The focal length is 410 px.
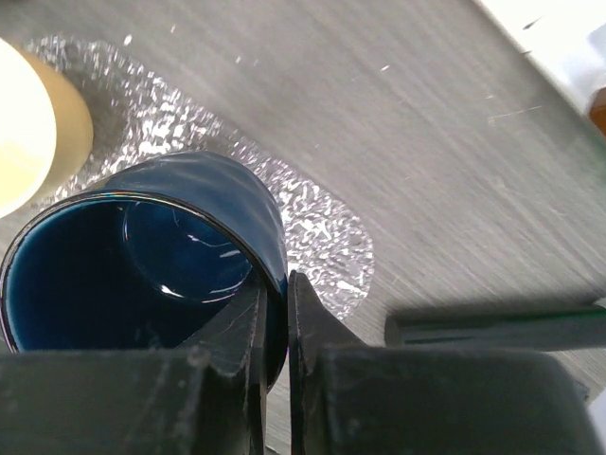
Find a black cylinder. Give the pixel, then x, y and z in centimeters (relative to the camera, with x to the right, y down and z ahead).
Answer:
[498,327], at (15.5, 8.0, 33.0)

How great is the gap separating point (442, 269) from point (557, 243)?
10.7 centimetres

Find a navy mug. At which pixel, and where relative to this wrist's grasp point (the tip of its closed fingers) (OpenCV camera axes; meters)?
(129,265), offset (-0.067, 0.000, 0.028)

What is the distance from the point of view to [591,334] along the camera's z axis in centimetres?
34.0

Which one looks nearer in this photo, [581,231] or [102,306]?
[102,306]

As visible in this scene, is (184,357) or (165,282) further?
(165,282)

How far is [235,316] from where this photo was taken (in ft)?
0.310

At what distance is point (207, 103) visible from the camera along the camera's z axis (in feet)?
0.892

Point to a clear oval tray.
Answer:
(328,237)

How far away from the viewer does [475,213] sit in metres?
0.334

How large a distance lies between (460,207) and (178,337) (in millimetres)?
248

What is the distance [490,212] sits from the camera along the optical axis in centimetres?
33.7

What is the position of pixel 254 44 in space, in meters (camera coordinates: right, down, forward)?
(-0.033, -0.121, 0.270)

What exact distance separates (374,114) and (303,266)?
12.4cm

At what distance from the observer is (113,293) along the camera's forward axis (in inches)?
6.45

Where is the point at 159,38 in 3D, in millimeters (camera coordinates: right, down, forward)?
(-92, -121, 257)

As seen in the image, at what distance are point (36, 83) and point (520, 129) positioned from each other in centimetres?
32.4

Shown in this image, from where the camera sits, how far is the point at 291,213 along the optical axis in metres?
0.301

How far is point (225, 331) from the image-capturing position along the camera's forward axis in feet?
0.280

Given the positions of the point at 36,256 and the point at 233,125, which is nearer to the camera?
the point at 36,256
